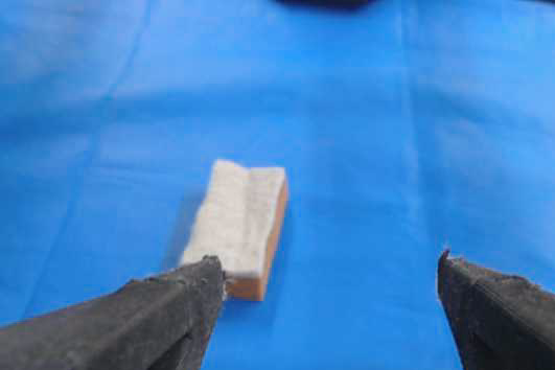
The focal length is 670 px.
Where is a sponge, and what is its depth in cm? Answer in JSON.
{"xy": [240, 213], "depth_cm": 45.3}
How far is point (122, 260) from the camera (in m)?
0.459
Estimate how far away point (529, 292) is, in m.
0.128
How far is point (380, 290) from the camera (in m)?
0.456
